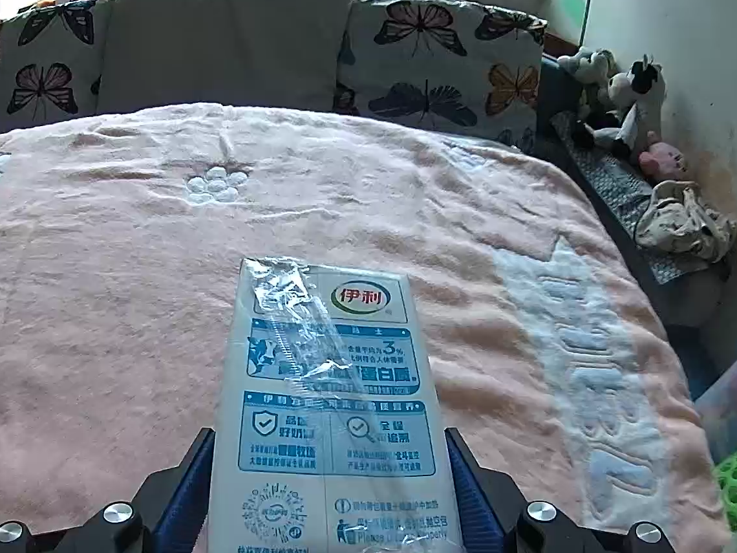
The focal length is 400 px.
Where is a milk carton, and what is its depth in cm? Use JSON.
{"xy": [328, 411], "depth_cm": 11.1}
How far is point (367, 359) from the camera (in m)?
0.123
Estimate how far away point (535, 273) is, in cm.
23.4
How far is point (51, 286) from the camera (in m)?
0.177
